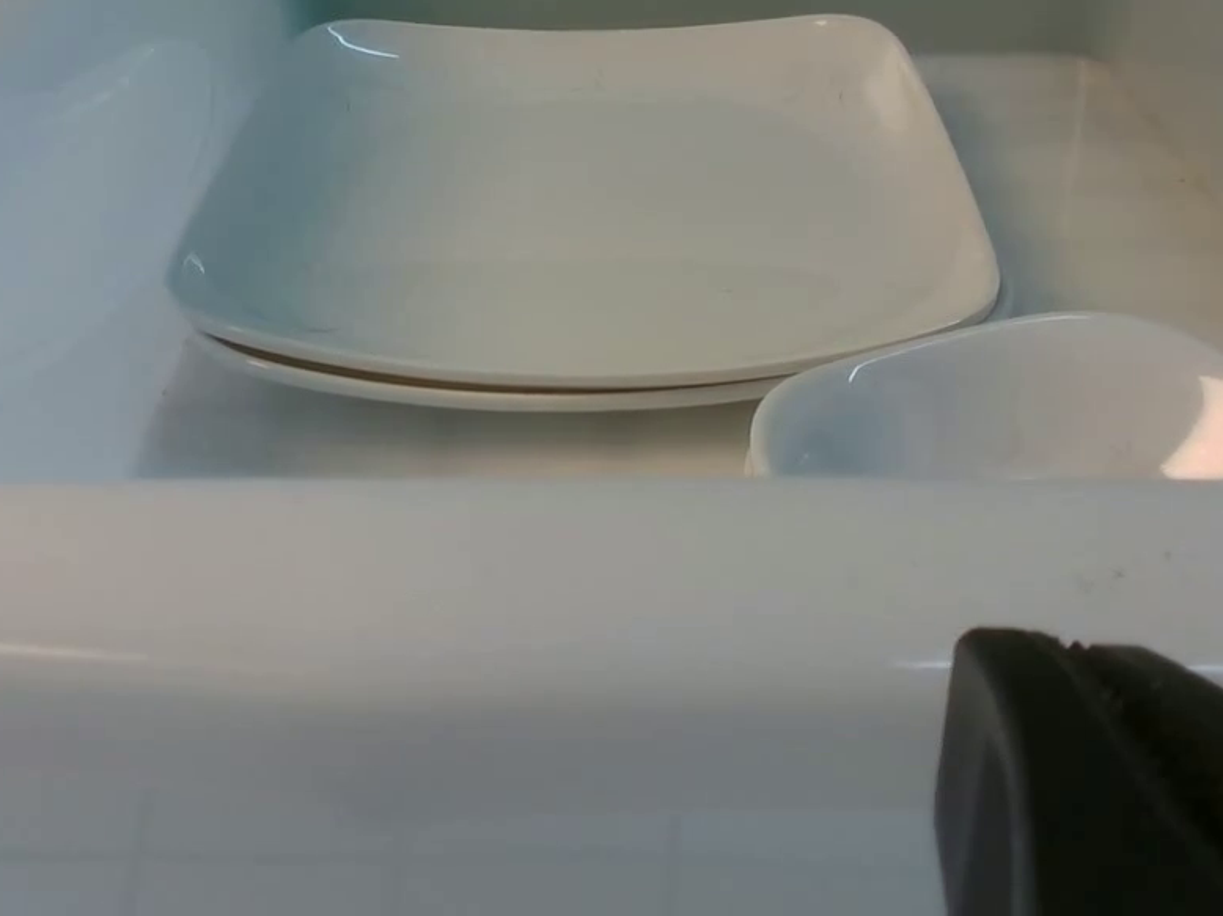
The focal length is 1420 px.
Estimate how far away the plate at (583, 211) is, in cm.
44.1
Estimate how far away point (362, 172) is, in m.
0.492
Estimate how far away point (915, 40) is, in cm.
59.0
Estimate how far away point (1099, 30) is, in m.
0.572
